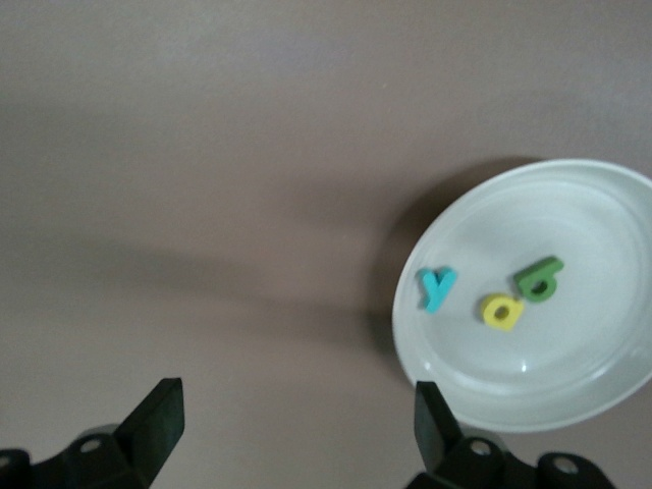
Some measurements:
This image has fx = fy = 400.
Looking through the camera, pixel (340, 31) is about 23 cm away.
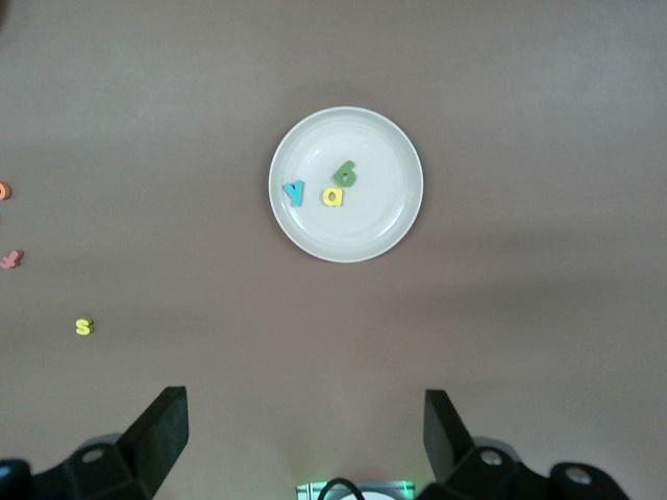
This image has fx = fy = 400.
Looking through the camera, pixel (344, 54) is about 50 cm away.
